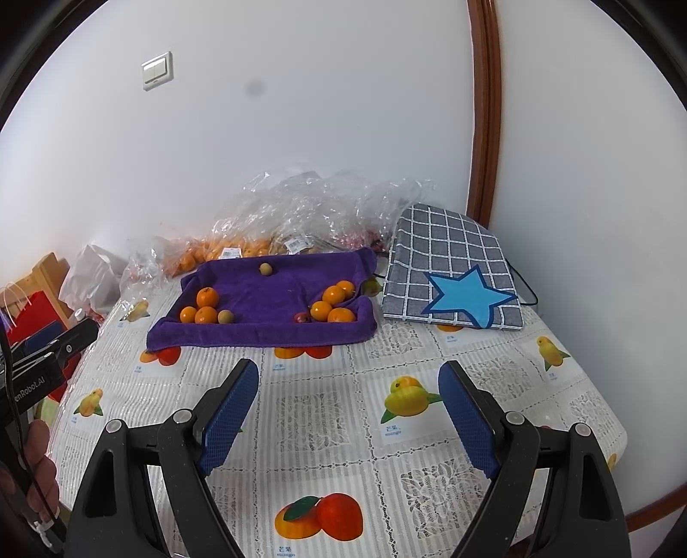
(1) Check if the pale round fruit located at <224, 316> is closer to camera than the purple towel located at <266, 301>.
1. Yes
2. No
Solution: 1.
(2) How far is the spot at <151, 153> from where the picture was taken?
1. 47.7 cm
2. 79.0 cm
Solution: 1.
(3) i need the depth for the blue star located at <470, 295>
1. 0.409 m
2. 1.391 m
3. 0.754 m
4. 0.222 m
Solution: 1.
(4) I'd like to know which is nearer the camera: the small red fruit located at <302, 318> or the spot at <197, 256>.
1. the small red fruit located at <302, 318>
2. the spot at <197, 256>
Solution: 1.
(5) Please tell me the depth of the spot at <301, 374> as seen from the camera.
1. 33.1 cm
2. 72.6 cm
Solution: 1.
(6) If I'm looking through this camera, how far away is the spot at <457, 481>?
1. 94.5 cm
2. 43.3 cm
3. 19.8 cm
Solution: 3.
